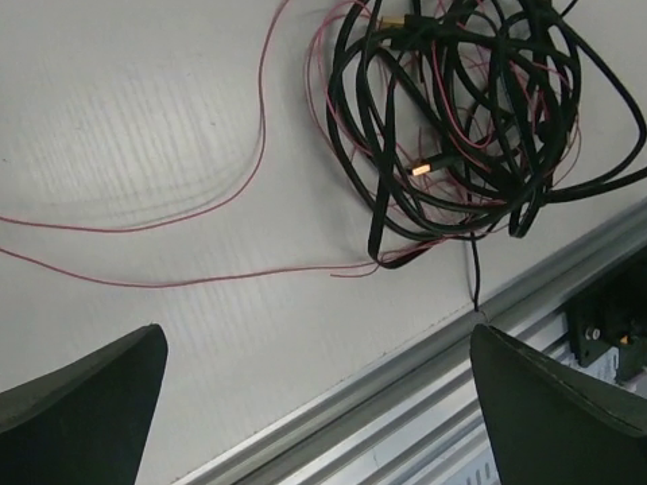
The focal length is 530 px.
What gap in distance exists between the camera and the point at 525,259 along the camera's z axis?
0.418m

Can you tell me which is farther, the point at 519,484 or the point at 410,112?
the point at 410,112

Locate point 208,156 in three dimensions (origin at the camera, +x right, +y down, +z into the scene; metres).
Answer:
(-0.058, -0.043, 0.270)

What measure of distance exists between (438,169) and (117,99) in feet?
0.625

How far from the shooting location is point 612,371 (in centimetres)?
51.8

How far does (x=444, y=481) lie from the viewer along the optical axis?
0.403 meters

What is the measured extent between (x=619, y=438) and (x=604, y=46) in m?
0.445

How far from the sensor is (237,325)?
290 millimetres

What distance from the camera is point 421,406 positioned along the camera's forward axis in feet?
1.244

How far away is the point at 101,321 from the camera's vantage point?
251 millimetres

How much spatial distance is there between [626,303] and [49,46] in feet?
1.618

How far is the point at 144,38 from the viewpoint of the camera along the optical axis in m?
0.247

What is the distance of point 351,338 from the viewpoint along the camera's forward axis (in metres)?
0.334

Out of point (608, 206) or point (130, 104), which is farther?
point (608, 206)

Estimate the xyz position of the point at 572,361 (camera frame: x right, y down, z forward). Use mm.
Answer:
(224, 107, 469)

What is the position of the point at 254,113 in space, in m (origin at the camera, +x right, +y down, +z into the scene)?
(-0.036, -0.067, 0.280)

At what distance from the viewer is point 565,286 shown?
0.451 m

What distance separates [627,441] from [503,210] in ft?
0.944

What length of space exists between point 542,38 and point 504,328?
210 mm

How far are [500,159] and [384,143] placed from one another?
3.68 inches

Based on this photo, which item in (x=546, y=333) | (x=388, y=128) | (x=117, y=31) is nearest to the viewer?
(x=117, y=31)

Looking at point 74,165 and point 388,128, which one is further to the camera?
point 388,128

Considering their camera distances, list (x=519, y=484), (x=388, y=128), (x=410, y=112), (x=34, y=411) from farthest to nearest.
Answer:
(x=410, y=112) → (x=388, y=128) → (x=519, y=484) → (x=34, y=411)
